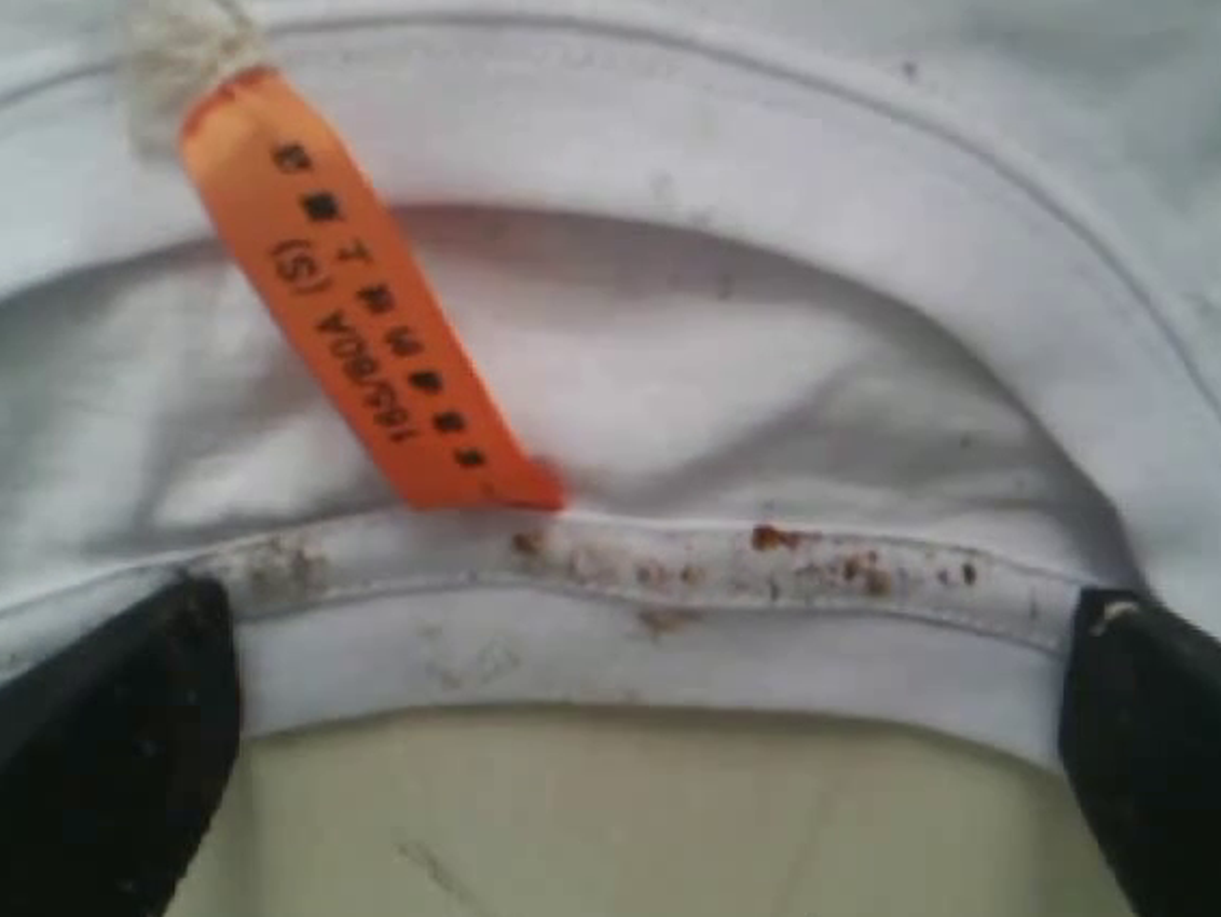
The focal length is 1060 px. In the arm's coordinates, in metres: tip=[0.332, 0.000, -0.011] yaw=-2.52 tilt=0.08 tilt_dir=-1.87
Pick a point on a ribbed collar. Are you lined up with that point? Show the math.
Ribbed collar: at (671, 635)
Spot straight below the gripper: (657, 647)
Gap right in the image ≈ 0.001 m
Gap up in the image ≈ 0.002 m
Image right, in the arm's axes = (cos(yaw), sin(yaw)) = (cos(-2.52), sin(-2.52)) = (-0.813, -0.582)
Image up, in the arm's axes = (-sin(yaw), cos(yaw)) = (0.582, -0.813)
Move = gap right × image right + gap up × image up = 0.001 × (-0.813, -0.582) + 0.002 × (0.582, -0.813) = (0.000, -0.002) m
New position = tip + move = (0.332, 0.000) + (0.000, -0.002) = (0.332, -0.002) m
Distance to move = √(0.000² + (-0.002)²) = 0.002 m
Lined up (within 0.02 m)? 0.002 < 0.02, so yes
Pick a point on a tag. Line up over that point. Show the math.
Tag: at (359, 300)
Spot straight below the gripper: (657, 647)
Gap right in the image ≈ -0.029 m
Gap up in the image ≈ 0.043 m
Image right, in the arm's axes = (cos(yaw), sin(yaw)) = (cos(-2.52), sin(-2.52)) = (-0.813, -0.582)
Image up, in the arm's axes = (-sin(yaw), cos(yaw)) = (0.582, -0.813)
Move = gap right × image right + gap up × image up = -0.029 × (-0.813, -0.582) + 0.043 × (0.582, -0.813) = (0.049, -0.018) m
New position = tip + move = (0.332, 0.000) + (0.049, -0.018) = (0.381, -0.018) m
Distance to move = √(0.049² + (-0.018)²) = 0.052 m
Already lined up (within 0.02 m)? 0.052 ≥ 0.02, so no
